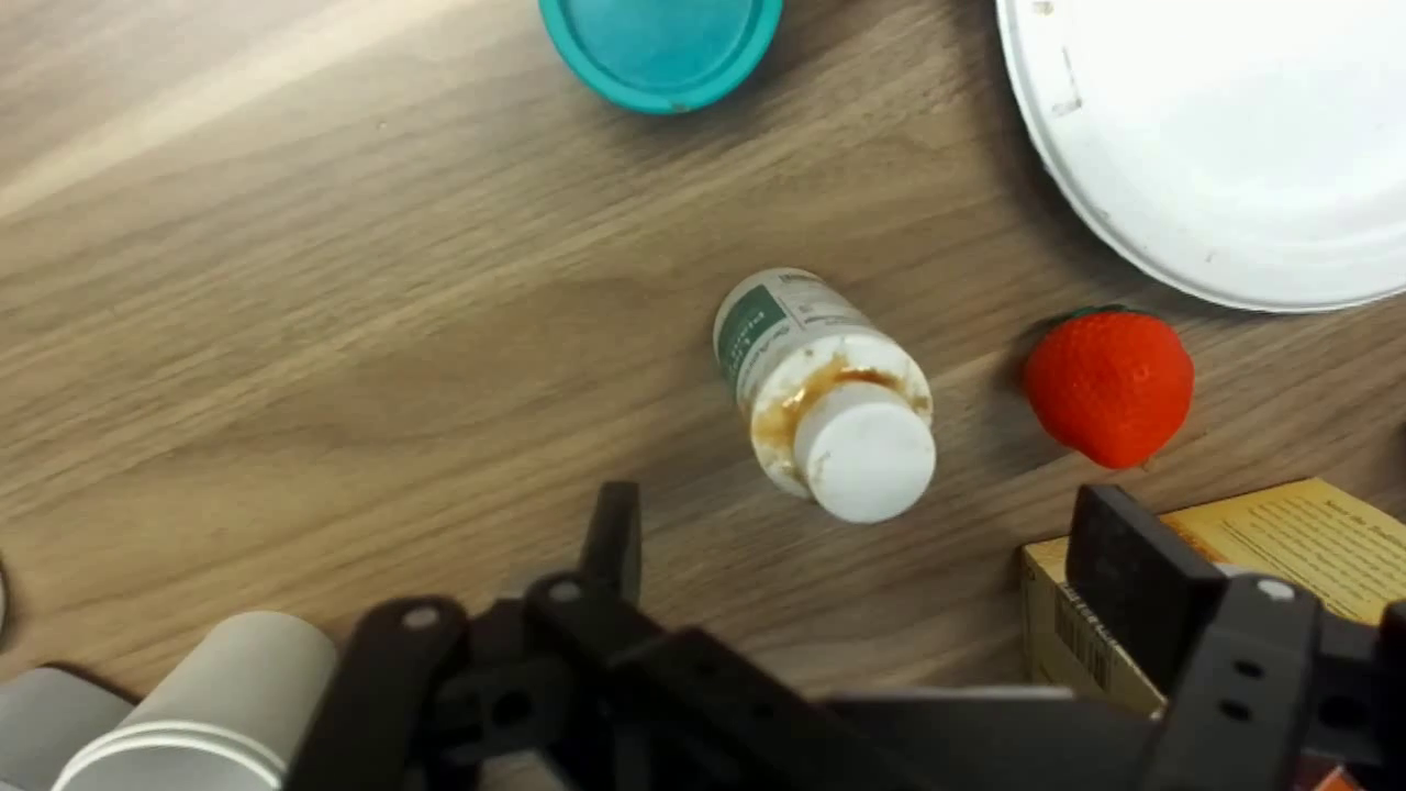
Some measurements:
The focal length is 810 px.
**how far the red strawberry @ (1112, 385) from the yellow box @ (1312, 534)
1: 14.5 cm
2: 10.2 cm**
2: 10.2 cm

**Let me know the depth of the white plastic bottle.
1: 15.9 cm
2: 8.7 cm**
1: 15.9 cm

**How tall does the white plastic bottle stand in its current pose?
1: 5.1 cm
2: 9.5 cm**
2: 9.5 cm

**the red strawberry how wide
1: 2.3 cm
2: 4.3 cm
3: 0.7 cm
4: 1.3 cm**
2: 4.3 cm

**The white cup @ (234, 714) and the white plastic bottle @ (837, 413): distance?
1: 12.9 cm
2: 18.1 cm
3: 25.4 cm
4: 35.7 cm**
2: 18.1 cm

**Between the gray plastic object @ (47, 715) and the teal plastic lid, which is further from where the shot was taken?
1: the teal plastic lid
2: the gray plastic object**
2: the gray plastic object

